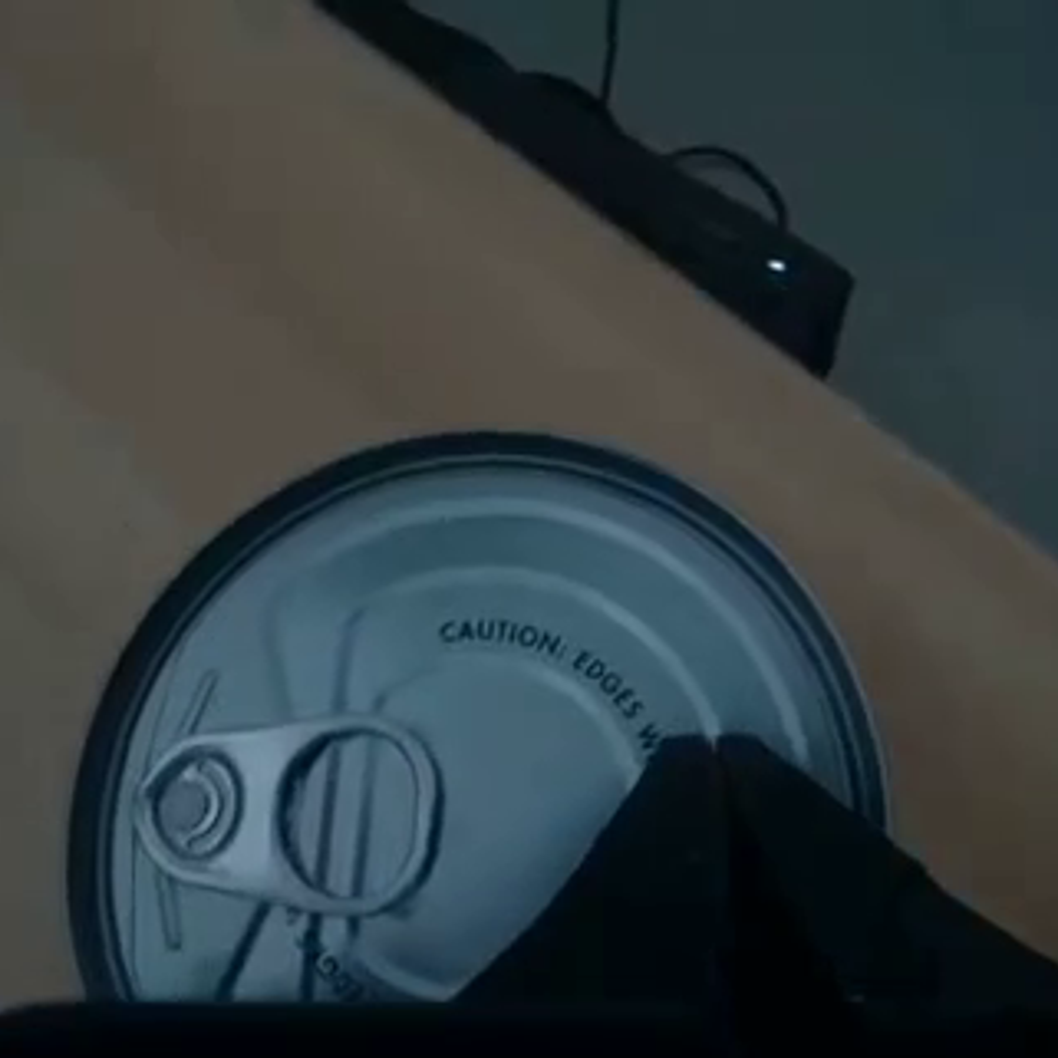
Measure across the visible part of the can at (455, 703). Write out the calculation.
Actual span: about 8.6 cm
Opposite edges: (70, 856), (790, 572)
Span in the image = sqrt((790 - 70)^2 + (856 - 572)^2) = 774 px
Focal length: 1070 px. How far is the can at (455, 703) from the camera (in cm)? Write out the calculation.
Distance = focal length * actual span / span in the image = 1070 * 8.6 / 774 = 11.9 cm
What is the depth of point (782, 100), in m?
1.316
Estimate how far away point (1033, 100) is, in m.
1.297
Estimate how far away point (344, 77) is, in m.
0.179
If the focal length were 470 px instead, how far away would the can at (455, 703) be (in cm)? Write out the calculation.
Distance = focal length * actual span / span in the image = 470 * 8.6 / 774 = 5.2 cm
